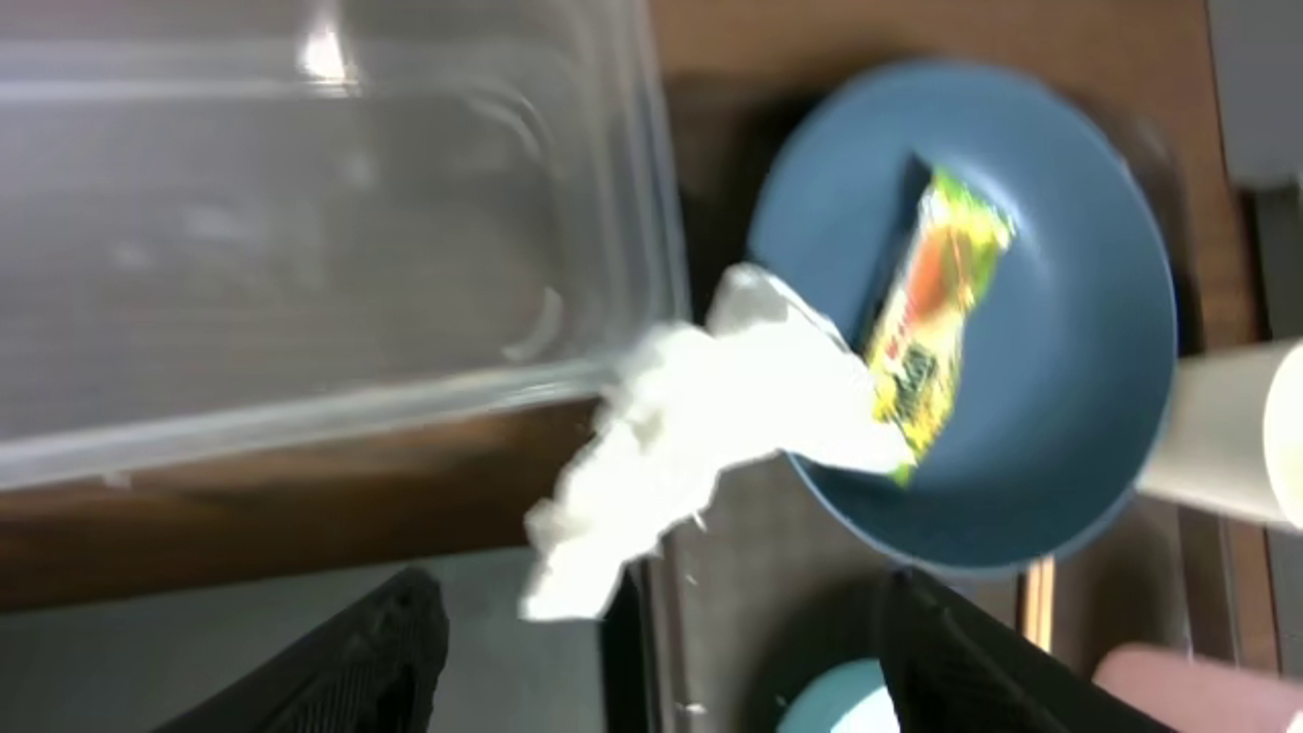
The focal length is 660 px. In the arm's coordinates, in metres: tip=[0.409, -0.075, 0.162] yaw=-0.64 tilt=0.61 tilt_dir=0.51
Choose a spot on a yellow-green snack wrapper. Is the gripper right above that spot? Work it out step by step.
Yellow-green snack wrapper: at (966, 231)
Where the gripper would land: (531, 491)
Gap right in the picture ~ 0.182 m
Gap up in the picture ~ 0.113 m
Picture right, in the arm's axes = (cos(yaw), sin(yaw)) = (cos(-0.64), sin(-0.64)) = (0.802, -0.597)
Picture up, in the arm's axes = (-sin(yaw), cos(yaw)) = (0.597, 0.802)
Move = gap right * picture right + gap up * picture up = 0.182 * (0.802, -0.597) + 0.113 * (0.597, 0.802) = (0.213, -0.018) m
New position = tip + move = (0.409, -0.075) + (0.213, -0.018) = (0.622, -0.093) m
Distance to move = sqrt(0.213**2 + (-0.018)**2) = 0.214 m
Lined up (within 0.02 m)? 0.214 >= 0.02, so no
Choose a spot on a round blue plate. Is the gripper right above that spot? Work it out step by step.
Round blue plate: at (1029, 469)
Where the gripper would land: (531, 491)
Gap right in the picture ~ 0.216 m
Gap up in the picture ~ 0.008 m
Picture right, in the arm's axes = (cos(yaw), sin(yaw)) = (cos(-0.64), sin(-0.64)) = (0.802, -0.597)
Picture up, in the arm's axes = (-sin(yaw), cos(yaw)) = (0.597, 0.802)
Move = gap right * picture right + gap up * picture up = 0.216 * (0.802, -0.597) + 0.008 * (0.597, 0.802) = (0.178, -0.123) m
New position = tip + move = (0.409, -0.075) + (0.178, -0.123) = (0.587, -0.198) m
Distance to move = sqrt(0.178**2 + (-0.123)**2) = 0.216 m
Lined up (within 0.02 m)? 0.216 >= 0.02, so no
